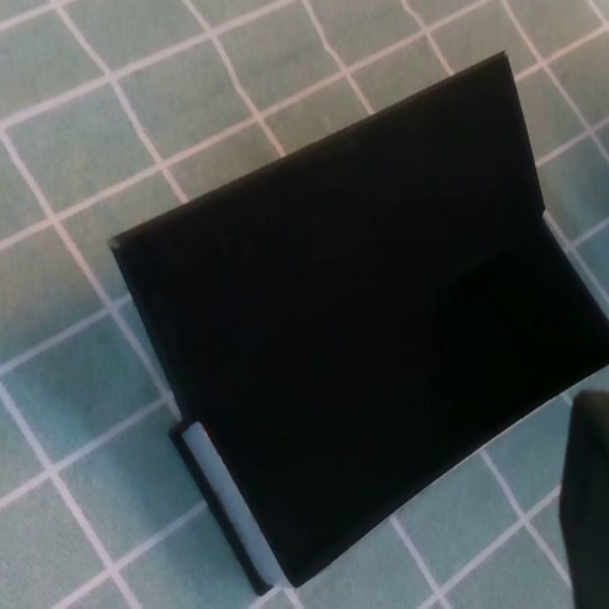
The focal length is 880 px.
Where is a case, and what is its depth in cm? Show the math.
Location: (358, 348)
Endpoints: (173, 428), (557, 244)
Apparent size = √((557 − 173)² + (428 − 244)²) = 426 px
Physical size ≈ 16.7 cm
Depth = focal length × physical size / apparent size = 880 × 16.7 / 426 = 34.5 cm
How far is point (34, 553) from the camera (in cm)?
29.6
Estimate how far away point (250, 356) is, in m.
0.294
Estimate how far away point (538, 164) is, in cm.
40.4
